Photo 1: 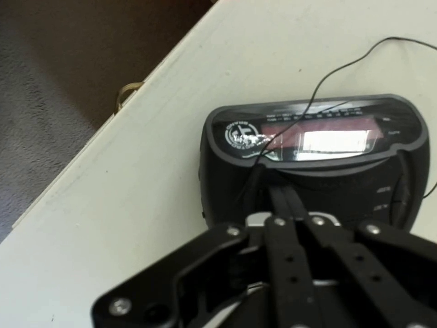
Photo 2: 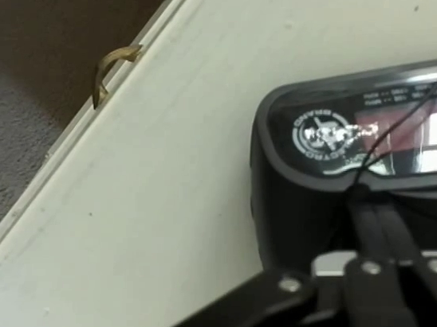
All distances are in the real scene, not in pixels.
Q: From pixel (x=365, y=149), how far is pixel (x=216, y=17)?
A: 6.6 centimeters
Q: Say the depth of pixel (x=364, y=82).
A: 19.0 centimeters
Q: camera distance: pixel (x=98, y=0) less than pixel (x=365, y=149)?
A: no
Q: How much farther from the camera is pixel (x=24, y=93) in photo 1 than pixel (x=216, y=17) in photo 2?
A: 60.8 centimeters
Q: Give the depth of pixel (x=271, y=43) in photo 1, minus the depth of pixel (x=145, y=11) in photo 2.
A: -63.6 centimeters
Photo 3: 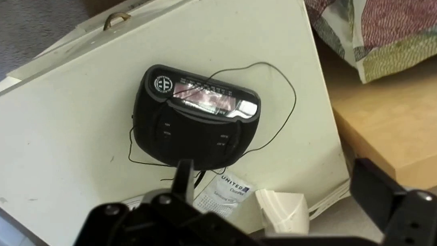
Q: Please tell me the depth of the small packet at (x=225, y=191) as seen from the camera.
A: 42.6 centimeters
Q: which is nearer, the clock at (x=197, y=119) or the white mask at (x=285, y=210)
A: the clock
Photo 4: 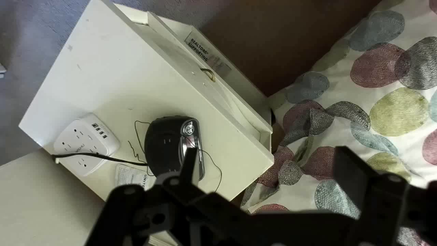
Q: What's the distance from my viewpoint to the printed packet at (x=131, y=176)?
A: 55.7 centimeters
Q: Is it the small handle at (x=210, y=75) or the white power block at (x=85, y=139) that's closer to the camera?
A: the white power block
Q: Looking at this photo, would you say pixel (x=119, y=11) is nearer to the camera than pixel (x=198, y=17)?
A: yes
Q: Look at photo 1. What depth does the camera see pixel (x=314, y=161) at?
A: 18.1 centimeters
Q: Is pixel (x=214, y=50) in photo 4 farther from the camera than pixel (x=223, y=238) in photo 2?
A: yes
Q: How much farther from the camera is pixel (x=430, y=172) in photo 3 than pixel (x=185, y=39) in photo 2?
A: 14.6 centimeters
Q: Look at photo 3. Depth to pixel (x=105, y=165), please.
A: 38.2 centimeters
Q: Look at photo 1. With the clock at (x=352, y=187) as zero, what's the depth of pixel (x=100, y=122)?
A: 66.5 centimeters
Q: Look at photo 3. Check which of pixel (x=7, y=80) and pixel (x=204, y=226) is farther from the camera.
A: pixel (x=7, y=80)
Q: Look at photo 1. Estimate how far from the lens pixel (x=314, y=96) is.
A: 21.3 centimeters
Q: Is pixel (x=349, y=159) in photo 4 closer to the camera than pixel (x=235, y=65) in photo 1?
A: yes
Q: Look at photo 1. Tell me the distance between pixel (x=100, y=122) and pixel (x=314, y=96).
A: 73.3 centimeters
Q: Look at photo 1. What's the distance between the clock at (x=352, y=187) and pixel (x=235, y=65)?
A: 9.7 centimeters
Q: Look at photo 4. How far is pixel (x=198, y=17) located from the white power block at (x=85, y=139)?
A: 77.1 centimeters
